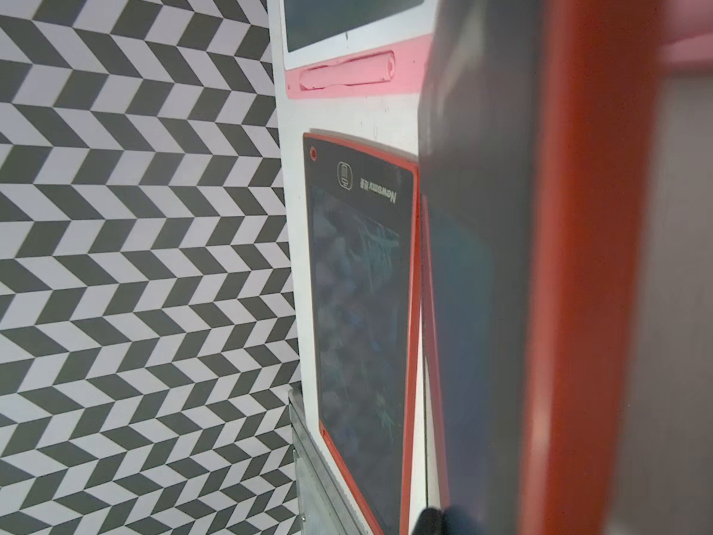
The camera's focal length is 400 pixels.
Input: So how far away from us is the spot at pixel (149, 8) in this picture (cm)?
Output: 33.8 cm
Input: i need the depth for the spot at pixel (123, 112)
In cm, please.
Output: 34.7 cm
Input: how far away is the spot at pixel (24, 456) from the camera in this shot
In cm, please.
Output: 38.1 cm
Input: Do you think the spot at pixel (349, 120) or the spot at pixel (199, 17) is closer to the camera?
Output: the spot at pixel (349, 120)
